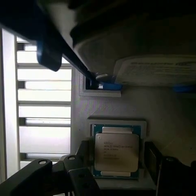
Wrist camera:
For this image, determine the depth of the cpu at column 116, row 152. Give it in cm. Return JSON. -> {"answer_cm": 15.0}
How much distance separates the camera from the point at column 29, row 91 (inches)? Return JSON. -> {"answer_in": 6.9}
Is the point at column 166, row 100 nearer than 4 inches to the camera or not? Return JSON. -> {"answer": false}
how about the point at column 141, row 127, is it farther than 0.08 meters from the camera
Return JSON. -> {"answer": true}
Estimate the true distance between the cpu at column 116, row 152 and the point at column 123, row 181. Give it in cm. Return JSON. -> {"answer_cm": 3.6}
